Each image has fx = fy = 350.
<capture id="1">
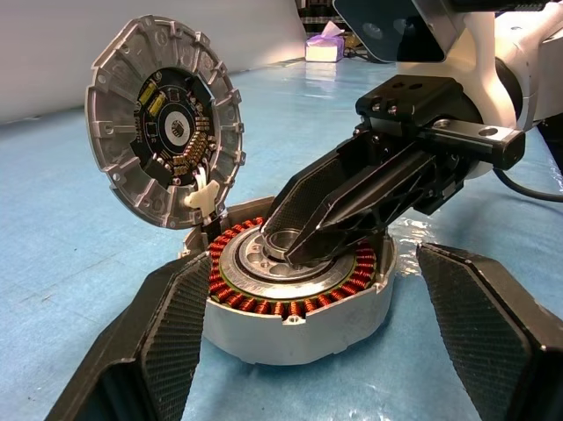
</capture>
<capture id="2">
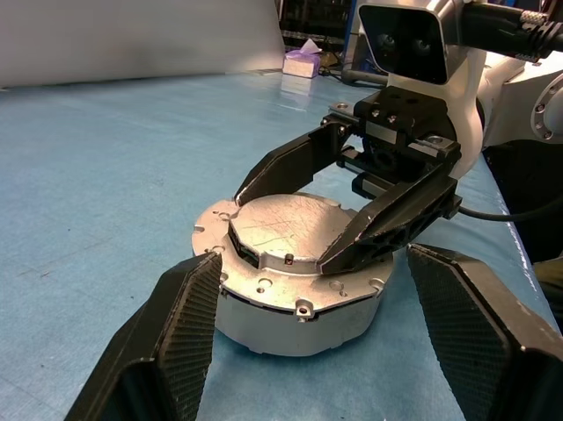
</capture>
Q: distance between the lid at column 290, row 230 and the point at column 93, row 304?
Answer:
10.0 cm.
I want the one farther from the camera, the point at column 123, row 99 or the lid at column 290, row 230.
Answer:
The point at column 123, row 99.
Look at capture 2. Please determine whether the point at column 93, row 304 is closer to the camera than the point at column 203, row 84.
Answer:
Yes.
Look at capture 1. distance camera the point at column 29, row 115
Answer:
57.2 cm.
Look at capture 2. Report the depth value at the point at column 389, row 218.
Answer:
13.6 cm.
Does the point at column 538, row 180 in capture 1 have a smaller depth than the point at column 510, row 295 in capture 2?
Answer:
No.
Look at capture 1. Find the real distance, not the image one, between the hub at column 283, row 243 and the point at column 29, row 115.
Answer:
62.5 cm.
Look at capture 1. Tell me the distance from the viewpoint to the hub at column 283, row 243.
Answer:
15.3 cm.
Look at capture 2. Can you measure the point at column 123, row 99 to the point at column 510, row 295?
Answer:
56.1 cm.
